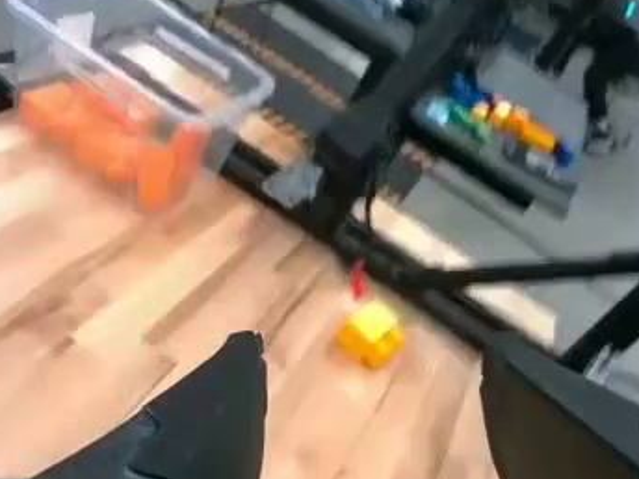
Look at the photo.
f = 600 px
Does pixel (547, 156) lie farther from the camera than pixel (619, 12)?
no

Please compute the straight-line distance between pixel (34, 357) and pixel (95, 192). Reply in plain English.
Just about 23.1 centimeters.

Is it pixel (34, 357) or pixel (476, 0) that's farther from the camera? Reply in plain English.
That would be pixel (476, 0).

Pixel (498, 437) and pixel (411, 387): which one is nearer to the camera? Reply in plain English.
Closer: pixel (498, 437)

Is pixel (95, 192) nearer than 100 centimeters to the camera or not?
yes

